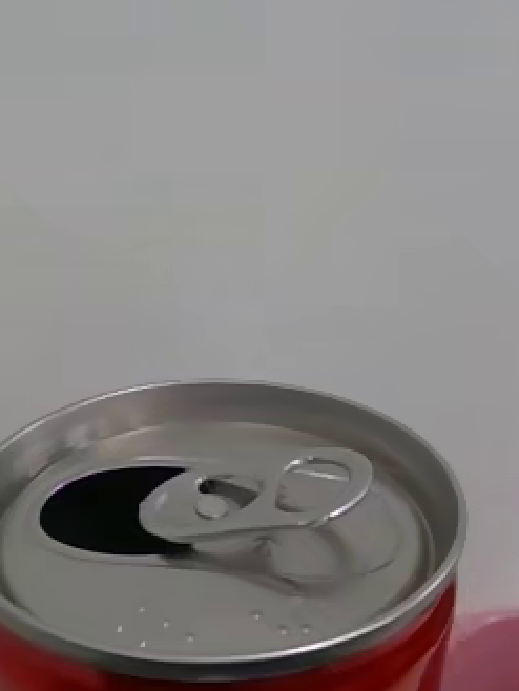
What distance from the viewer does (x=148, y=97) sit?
0.179m

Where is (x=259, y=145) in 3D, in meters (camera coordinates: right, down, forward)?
(0.000, -0.046, 0.199)

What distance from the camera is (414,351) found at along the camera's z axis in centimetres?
25.7

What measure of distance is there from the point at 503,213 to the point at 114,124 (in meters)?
0.135

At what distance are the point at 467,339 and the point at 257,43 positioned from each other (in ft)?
0.404

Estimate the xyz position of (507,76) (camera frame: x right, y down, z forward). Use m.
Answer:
(0.069, -0.075, 0.244)

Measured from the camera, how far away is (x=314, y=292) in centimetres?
22.4

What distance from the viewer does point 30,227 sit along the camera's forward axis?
0.171 m

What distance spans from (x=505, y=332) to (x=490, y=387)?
0.020 meters

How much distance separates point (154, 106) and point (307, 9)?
0.146ft

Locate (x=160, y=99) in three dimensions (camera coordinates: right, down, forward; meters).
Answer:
(-0.021, -0.051, 0.181)

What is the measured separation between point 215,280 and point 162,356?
0.022 metres

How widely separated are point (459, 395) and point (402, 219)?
72 millimetres

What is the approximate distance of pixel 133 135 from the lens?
0.589 feet

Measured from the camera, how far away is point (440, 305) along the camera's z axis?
0.845 ft

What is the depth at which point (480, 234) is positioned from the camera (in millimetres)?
258

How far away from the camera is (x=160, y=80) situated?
180mm

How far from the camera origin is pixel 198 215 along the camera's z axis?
0.638 ft
